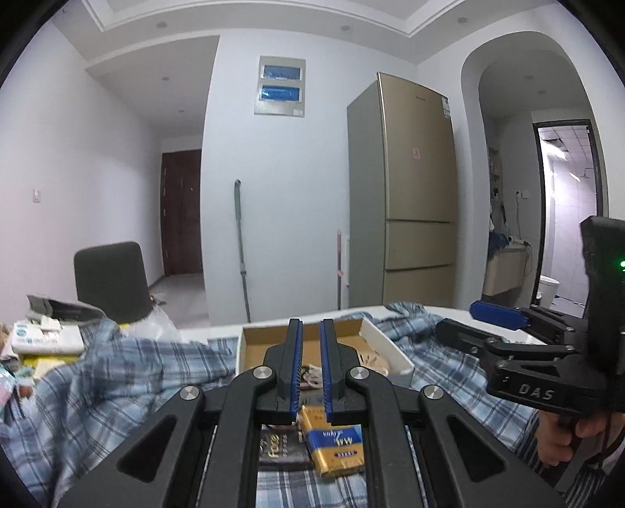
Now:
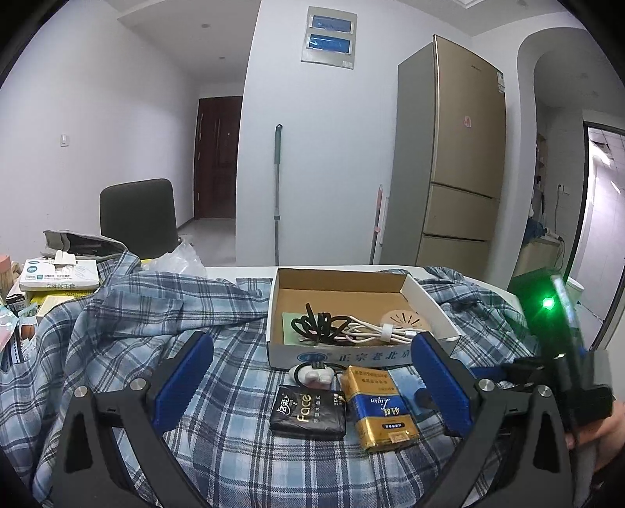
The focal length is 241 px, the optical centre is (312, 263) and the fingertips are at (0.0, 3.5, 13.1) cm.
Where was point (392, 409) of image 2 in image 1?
[344, 440]
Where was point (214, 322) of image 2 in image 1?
[191, 381]
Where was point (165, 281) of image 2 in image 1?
[144, 347]
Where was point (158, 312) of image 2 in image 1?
[141, 375]
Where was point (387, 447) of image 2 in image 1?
[345, 471]
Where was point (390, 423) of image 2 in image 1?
[343, 451]
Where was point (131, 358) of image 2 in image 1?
[123, 415]
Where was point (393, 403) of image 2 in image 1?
[346, 435]
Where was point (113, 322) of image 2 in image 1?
[104, 385]
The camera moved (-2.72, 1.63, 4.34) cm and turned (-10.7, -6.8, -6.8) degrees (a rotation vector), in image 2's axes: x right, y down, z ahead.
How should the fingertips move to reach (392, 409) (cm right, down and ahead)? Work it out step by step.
Same point in image 1: (344, 440)
Lens distortion: too large to triangulate
Estimated depth ≈ 17.7 cm
Right of the camera ≈ 7.1 cm
Down from the camera ≈ 13.0 cm
From the fingertips = (right, down, depth) − fingertips = (7.1, 13.0, 17.7) − (0.0, 3.5, 13.1) = (7.1, 9.5, 4.6) cm
Between the fingers? no
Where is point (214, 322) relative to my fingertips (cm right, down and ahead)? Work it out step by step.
Same point in image 1: (191, 381)
Lens distortion: too large to triangulate
Estimated depth ≈ 28.9 cm
Right of the camera ≈ -12.8 cm
Down from the camera ≈ 7.7 cm
From the fingertips = (right, down, depth) − fingertips = (-12.8, 7.7, 28.9) − (0.0, 3.5, 13.1) = (-12.8, 4.2, 15.8) cm
Between the fingers? no
